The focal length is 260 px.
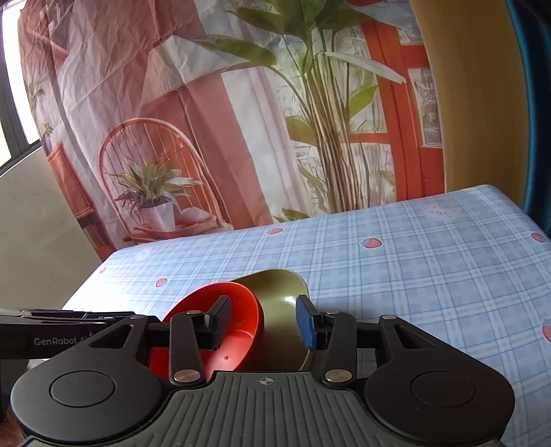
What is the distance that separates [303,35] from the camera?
0.35m

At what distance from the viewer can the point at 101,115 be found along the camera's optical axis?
1.851 feet

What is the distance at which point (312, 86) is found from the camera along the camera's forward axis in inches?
16.23

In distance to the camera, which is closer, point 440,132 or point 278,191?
point 440,132

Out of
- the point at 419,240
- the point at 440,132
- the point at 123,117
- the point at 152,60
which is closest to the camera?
the point at 419,240

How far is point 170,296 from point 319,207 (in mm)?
368

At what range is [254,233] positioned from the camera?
0.50 metres

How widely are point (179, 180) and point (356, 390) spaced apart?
2.141 ft

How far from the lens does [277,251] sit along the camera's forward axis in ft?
1.38

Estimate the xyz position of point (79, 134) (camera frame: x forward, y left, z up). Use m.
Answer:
(0.628, 0.616, 0.349)

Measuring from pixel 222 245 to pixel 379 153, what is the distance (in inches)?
14.11

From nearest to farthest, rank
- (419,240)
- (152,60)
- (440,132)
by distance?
(419,240) < (440,132) < (152,60)

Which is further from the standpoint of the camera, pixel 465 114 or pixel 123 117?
pixel 123 117

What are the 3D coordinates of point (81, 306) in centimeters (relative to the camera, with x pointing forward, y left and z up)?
(45.8, 41.7, -14.9)

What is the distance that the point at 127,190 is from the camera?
70.2 centimetres

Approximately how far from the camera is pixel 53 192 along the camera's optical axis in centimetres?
89.2

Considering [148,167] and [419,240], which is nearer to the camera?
[419,240]

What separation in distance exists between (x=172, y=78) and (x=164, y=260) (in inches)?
16.12

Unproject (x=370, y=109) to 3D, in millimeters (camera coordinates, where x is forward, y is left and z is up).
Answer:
(404, -194, 244)

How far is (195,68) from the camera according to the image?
441 mm

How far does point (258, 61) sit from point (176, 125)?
247 millimetres

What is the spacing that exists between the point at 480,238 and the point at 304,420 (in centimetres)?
37.8

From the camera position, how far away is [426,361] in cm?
5.5
